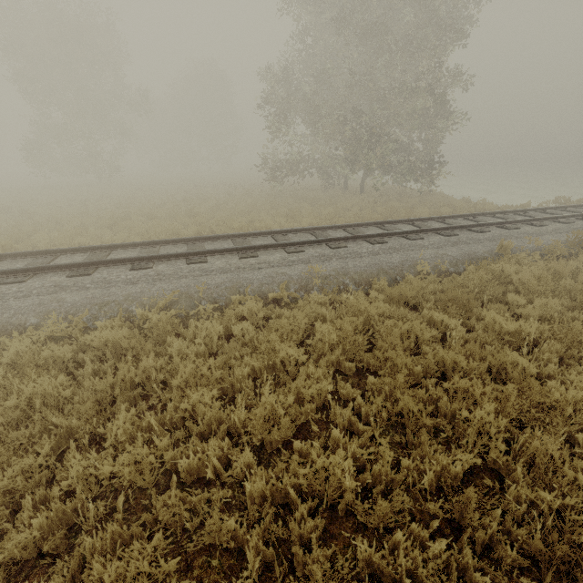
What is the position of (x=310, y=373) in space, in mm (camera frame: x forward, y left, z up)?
(4387, -281, -1241)

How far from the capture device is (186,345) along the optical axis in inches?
205

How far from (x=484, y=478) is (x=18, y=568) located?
15.5 ft

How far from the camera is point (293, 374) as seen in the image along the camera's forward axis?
4762 mm

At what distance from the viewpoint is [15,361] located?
487 cm

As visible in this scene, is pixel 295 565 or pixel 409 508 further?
pixel 409 508

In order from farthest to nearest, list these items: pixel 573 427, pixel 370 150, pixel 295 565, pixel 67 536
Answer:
pixel 370 150 > pixel 573 427 > pixel 67 536 > pixel 295 565

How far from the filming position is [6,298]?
640 centimetres

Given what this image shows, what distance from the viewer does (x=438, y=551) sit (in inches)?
97.9

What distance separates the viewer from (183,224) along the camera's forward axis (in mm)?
14055

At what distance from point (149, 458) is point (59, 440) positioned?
1.64 metres

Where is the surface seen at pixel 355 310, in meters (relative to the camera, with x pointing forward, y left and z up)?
(5.88, -1.30, -0.38)

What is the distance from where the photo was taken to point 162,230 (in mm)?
11570

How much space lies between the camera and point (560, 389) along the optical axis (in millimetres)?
3799

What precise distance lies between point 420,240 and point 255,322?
21.4ft

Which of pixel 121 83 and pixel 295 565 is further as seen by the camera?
pixel 121 83

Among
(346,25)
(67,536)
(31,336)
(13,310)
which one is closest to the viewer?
(67,536)

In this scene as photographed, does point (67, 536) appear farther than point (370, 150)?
No

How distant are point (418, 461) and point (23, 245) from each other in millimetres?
13833

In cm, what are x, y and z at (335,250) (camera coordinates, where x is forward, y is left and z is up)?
(870, -132, 121)

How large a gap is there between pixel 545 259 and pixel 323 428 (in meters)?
8.68
